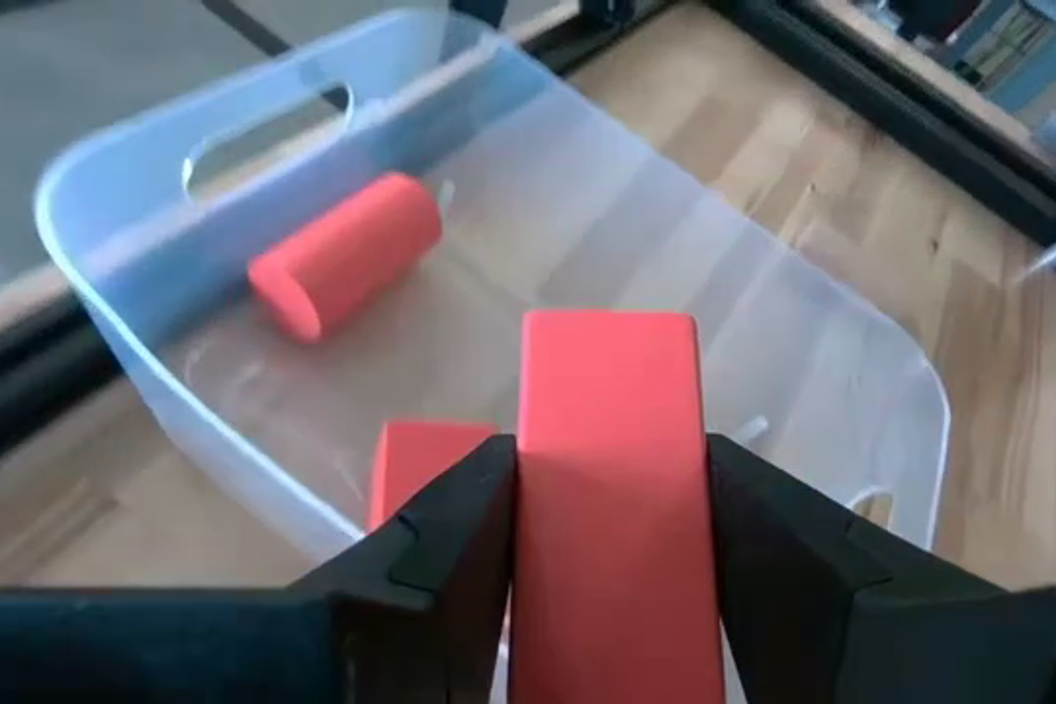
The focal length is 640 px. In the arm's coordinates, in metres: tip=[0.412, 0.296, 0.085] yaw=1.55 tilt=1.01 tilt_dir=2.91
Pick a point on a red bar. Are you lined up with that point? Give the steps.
Red bar: pixel (609, 460)
Spot straight below the gripper: (612, 468)
Error right in the image ~ -0.006 m
Error up in the image ~ -0.005 m
Image right, in the arm's axes = (cos(yaw), sin(yaw)) = (cos(1.55), sin(1.55)) = (0.021, 1.000)
Image up, in the arm's axes = (-sin(yaw), cos(yaw)) = (-1.000, 0.021)
Move = error right * image right + error up * image up = -0.006 * (0.021, 1.000) + (-0.005) * (-1.000, 0.021) = (0.005, -0.006) m
New position = tip + move = (0.412, 0.296) + (0.005, -0.006) = (0.417, 0.290) m
Distance to move = sqrt(0.005**2 + (-0.006)**2) = 0.008 m
Lined up (within 0.02 m)? 0.008 < 0.02, so yes
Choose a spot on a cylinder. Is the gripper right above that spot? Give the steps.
Cylinder: pixel (345, 251)
Spot straight below the gripper: (612, 468)
Error right in the image ~ -0.059 m
Error up in the image ~ 0.094 m
Image right, in the arm's axes = (cos(yaw), sin(yaw)) = (cos(1.55), sin(1.55)) = (0.021, 1.000)
Image up, in the arm's axes = (-sin(yaw), cos(yaw)) = (-1.000, 0.021)
Move = error right * image right + error up * image up = -0.059 * (0.021, 1.000) + 0.094 * (-1.000, 0.021) = (-0.095, -0.057) m
New position = tip + move = (0.412, 0.296) + (-0.095, -0.057) = (0.317, 0.239) m
Distance to move = sqrt((-0.095)**2 + (-0.057)**2) = 0.111 m
Lined up (within 0.02 m)? 0.111 >= 0.02, so no
